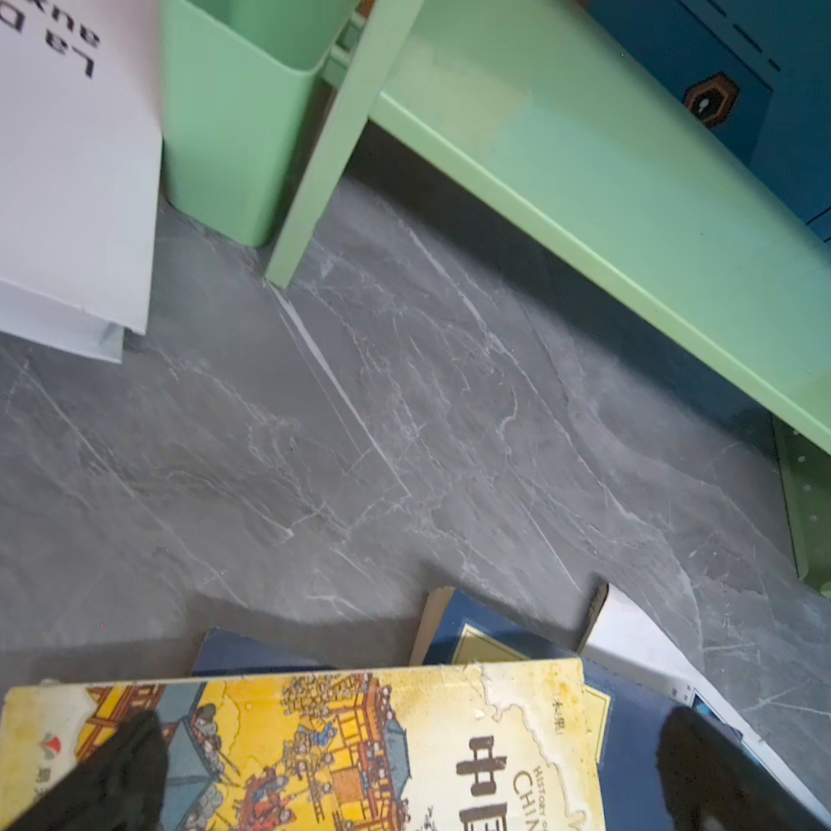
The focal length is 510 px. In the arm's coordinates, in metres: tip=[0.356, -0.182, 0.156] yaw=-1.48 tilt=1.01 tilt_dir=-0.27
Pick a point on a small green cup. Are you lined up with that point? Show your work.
Small green cup: at (241, 118)
Spot straight below the gripper: (248, 731)
Error right in the picture ≈ -0.045 m
Error up in the picture ≈ 0.215 m
Picture right, in the arm's axes = (cos(yaw), sin(yaw)) = (cos(-1.48), sin(-1.48)) = (0.091, -0.996)
Picture up, in the arm's axes = (-sin(yaw), cos(yaw)) = (0.996, 0.091)
Move = error right × picture right + error up × picture up = -0.045 × (0.091, -0.996) + 0.215 × (0.996, 0.091) = (0.210, 0.064) m
Goal = tip + move = (0.356, -0.182) + (0.210, 0.064) = (0.566, -0.118) m
Distance to move = √(0.210² + 0.064²) = 0.220 m
Lined up (within 0.02 m)? 0.220 ≥ 0.02, so no
